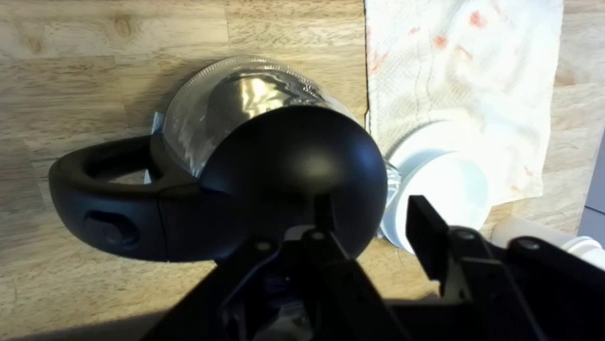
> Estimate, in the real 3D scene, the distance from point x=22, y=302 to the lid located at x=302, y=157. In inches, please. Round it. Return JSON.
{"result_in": 14}
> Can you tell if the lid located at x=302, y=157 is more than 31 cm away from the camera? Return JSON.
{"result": false}
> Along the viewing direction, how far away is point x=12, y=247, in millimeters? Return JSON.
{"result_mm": 336}
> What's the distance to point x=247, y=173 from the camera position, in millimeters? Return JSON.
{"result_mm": 183}
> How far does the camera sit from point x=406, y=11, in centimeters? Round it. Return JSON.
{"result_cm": 39}
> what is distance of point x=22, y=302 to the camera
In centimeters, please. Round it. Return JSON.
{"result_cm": 36}
